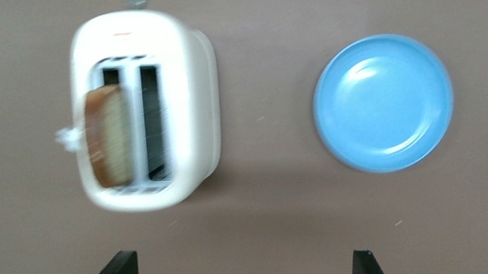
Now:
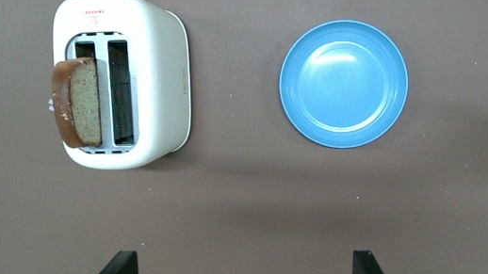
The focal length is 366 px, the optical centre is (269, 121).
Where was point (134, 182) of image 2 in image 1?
[156, 215]
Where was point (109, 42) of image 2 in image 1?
[141, 67]
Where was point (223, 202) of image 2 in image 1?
[255, 234]
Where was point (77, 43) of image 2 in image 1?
[103, 69]
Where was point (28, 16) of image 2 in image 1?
[36, 38]
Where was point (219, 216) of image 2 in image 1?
[250, 249]
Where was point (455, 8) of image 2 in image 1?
out of view
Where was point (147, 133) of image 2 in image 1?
[183, 167]
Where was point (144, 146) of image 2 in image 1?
[179, 182]
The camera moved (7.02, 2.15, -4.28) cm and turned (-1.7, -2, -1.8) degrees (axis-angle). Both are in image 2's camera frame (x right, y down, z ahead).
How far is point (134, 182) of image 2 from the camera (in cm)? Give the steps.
In image 1: (156, 215)
Lens distortion: small
With the camera's turn undone = (156, 215) rotated by (1.7, 2, 1.8) degrees = (168, 199)
Disparity in x = 168 - 134 = 34 px
Pixels from centre = 168 - 269 = -101 px
Depth = (focal length * move right - pixels from centre * move ahead) / disparity = (366 * 7.02 - (-101) * (-4.28)) / 34 = (2569.32 - 432.28) / 34 = 2137.04 / 34 = 62.9 cm
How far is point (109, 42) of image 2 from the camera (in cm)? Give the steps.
In image 1: (141, 67)
Lens distortion: small
With the camera's turn undone = (141, 67) rotated by (1.7, 2, 1.8) degrees = (156, 53)
Disparity in x = 156 - 109 = 47 px
Pixels from centre = 156 - 269 = -113 px
Depth = (focal length * move right - pixels from centre * move ahead) / disparity = (366 * 7.02 - (-113) * (-4.28)) / 47 = (2569.32 - 483.64) / 47 = 2085.68 / 47 = 44.4 cm
